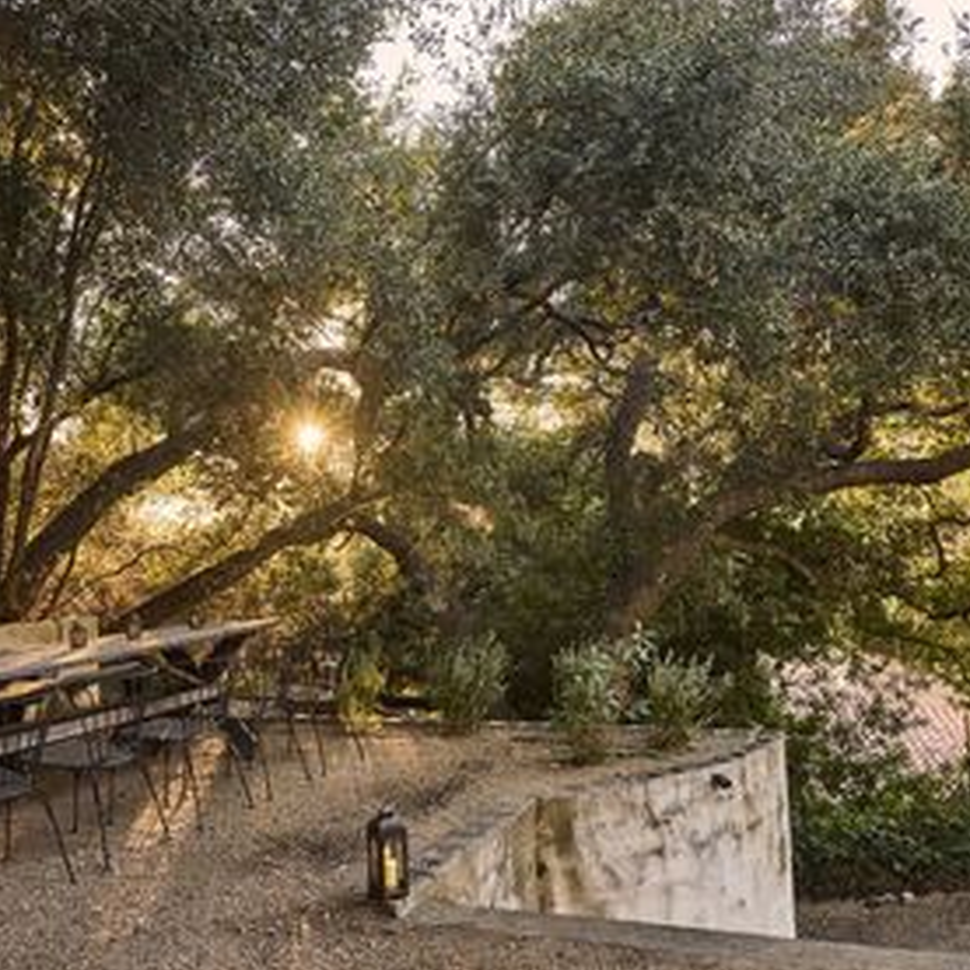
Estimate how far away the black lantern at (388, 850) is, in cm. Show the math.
Opposite edges: (387, 807), (389, 906)
Physical size ≈ 41.7 cm
Size in pixels = √((389 − 387)² + (906 − 807)²) = 99 px
Focal length ≈ 1030 px
Distance = focal length × physical size / size in pixels = 1030 × 41.7 / 99 = 433.8 cm
